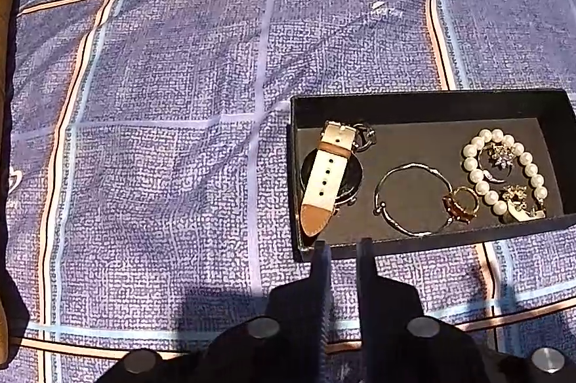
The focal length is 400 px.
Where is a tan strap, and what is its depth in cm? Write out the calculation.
Pixel: (325, 177)
Endpoints: (308, 236), (342, 124)
Size in pixels = √((342 - 308)² + (236 - 124)²) = 117 px
Physical size ≈ 6.4 cm
Distance = focal length × physical size / size in pixels = 400 × 6.4 / 117 = 21.9 cm
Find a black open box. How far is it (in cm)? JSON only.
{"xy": [443, 103], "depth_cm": 26.6}
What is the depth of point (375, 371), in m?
0.071
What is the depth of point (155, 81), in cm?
28.5
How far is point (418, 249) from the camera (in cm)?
24.3
